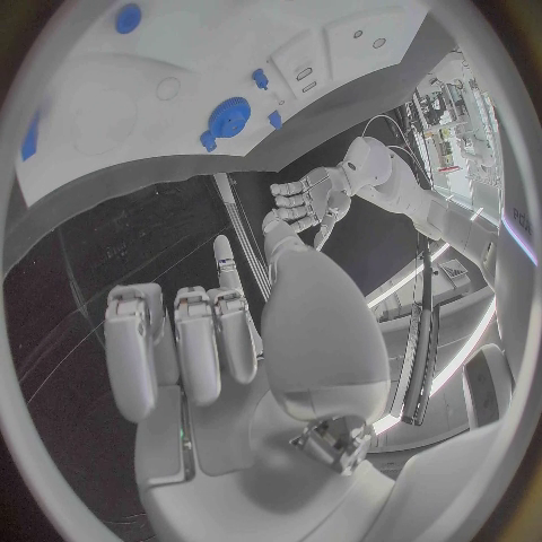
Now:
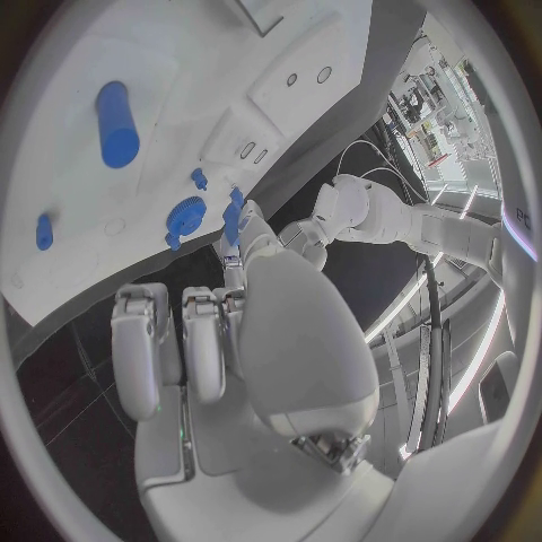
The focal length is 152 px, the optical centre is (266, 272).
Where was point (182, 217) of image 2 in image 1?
[229, 113]
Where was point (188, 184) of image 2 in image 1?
[246, 81]
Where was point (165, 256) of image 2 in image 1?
[189, 162]
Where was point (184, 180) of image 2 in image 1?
[246, 74]
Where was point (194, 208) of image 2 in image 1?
[242, 109]
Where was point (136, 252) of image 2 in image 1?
[169, 138]
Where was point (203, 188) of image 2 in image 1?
[263, 87]
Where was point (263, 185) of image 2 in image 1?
[294, 123]
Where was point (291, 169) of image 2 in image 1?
[320, 118]
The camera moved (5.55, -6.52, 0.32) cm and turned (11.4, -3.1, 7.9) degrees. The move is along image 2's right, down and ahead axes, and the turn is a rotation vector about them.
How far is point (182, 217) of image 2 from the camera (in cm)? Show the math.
Match in image 1: (229, 113)
Lens distortion: too large to triangulate
Depth ≈ 18.0 cm
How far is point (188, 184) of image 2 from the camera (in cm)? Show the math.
Match in image 1: (246, 81)
Lens distortion: too large to triangulate
Depth ≈ 15.8 cm
